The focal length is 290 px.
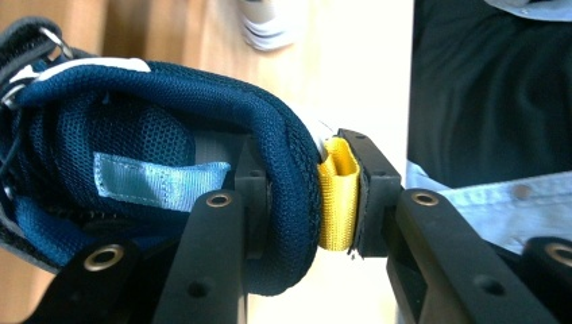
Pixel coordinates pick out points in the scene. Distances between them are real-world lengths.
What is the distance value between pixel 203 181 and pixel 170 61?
354 mm

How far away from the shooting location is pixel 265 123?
9.1cm

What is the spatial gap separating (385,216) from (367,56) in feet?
1.12

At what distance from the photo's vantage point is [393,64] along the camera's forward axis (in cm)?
37.7

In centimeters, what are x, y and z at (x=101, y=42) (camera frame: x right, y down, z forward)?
(-26.0, -16.9, 41.2)

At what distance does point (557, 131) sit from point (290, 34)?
32.1cm

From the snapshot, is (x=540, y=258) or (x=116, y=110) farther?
(x=116, y=110)

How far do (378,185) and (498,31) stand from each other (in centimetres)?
46.5

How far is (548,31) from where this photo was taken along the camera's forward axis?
1.198 ft

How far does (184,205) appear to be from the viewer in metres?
0.10

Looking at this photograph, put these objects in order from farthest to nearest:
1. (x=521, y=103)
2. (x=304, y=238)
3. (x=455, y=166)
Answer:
(x=455, y=166) > (x=521, y=103) > (x=304, y=238)

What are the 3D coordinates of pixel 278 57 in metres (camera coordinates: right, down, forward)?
(-0.008, -0.140, 0.392)

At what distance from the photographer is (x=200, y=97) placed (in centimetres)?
9.5

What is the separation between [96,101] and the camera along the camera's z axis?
0.10 metres

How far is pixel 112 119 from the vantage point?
0.10m

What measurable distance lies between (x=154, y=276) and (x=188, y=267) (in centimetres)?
1.5

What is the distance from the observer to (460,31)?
1.410ft

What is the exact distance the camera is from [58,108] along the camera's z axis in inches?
3.85

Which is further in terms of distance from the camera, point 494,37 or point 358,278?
point 494,37

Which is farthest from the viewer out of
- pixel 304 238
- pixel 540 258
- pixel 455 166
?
pixel 455 166

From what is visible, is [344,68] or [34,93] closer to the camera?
[34,93]

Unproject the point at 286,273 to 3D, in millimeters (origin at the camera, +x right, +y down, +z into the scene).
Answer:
(1, 32, 85)

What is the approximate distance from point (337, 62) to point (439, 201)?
340 mm
